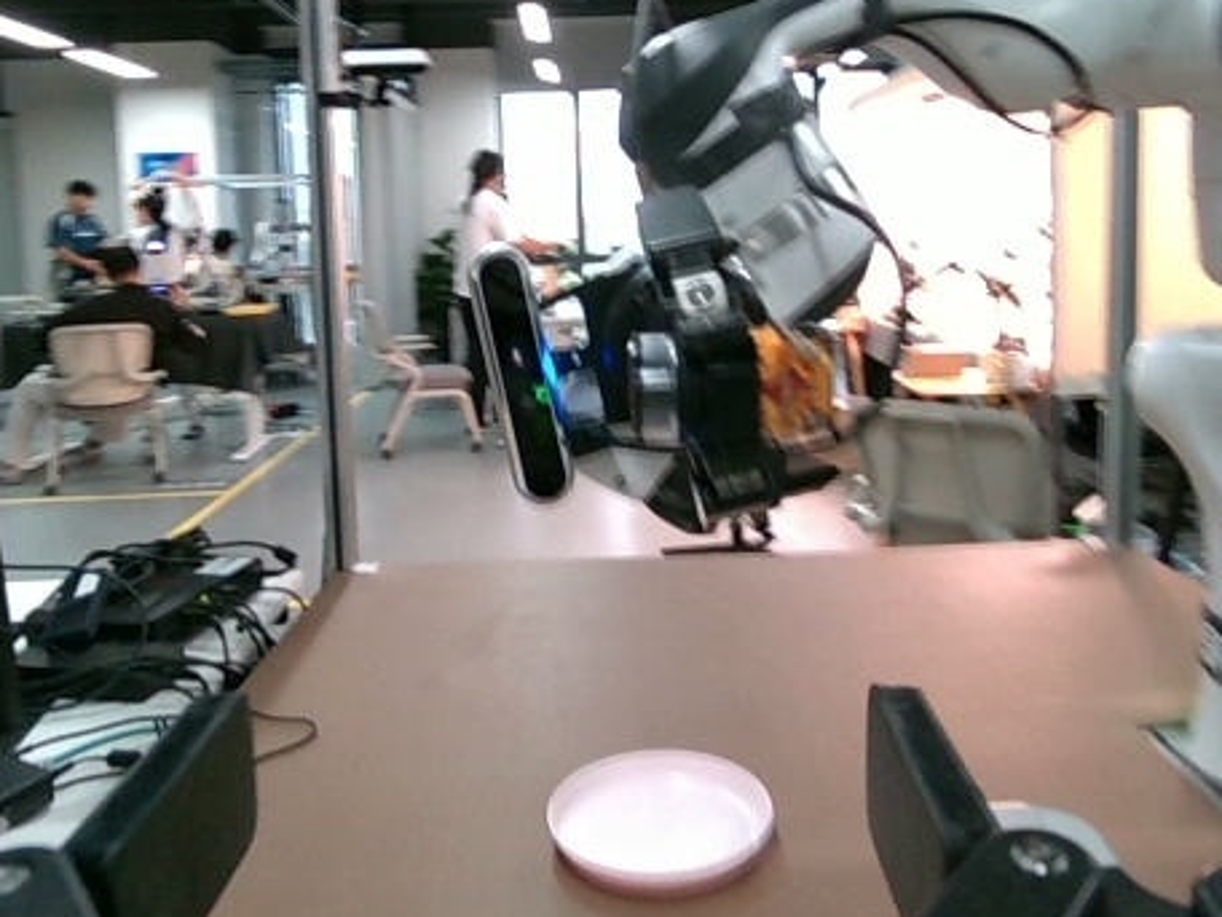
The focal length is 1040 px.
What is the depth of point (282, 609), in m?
1.393
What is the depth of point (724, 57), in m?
0.610
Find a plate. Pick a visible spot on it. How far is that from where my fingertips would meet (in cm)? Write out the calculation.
Where the fingertips would meet: at (565, 708), depth ~ 16.4 cm
Plate: at (655, 824), depth ~ 84.8 cm
Forward = object depth - fingertip depth = 84.8 - 16.4 = 68.4 cm
Right of the fingertips ~ 3.1 cm
Down from the fingertips ~ 35.5 cm
Straight-line distance = sqrt(forward**2 + right**2 + down**2) = sqrt(68.4**2 + 3.1**2 + 35.5**2) = 77.1 cm
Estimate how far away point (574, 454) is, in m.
0.487
